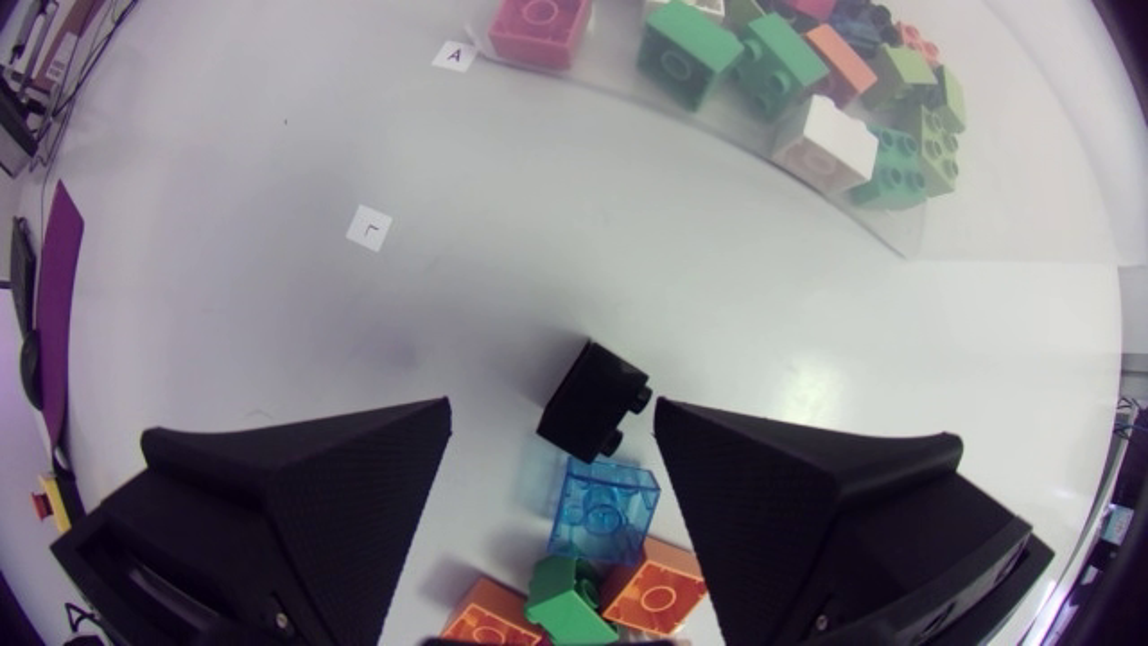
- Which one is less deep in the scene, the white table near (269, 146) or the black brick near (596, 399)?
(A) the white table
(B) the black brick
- B
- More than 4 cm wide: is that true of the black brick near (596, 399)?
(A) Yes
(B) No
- B
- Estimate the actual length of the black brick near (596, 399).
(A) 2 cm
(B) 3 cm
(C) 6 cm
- B
